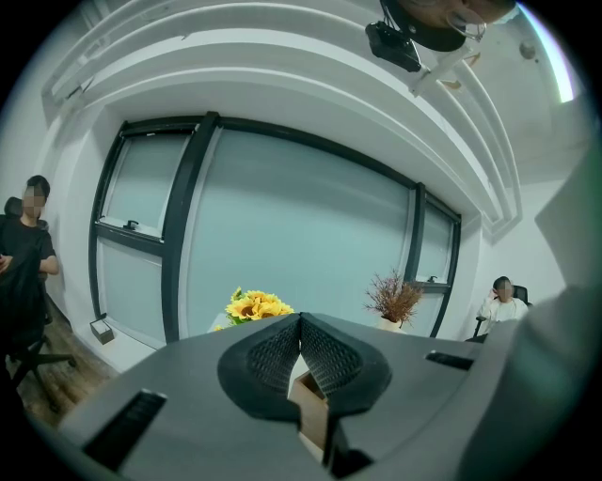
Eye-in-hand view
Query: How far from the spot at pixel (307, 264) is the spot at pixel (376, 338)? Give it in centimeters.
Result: ~80.9 cm
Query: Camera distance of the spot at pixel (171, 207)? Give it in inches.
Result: ~24.0 in
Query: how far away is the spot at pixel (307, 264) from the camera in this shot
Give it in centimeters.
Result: ~87.2 cm
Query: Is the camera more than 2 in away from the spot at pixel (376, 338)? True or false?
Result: true
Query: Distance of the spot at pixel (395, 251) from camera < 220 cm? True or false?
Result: true
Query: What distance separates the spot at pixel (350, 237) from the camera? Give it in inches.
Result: ~36.4 in
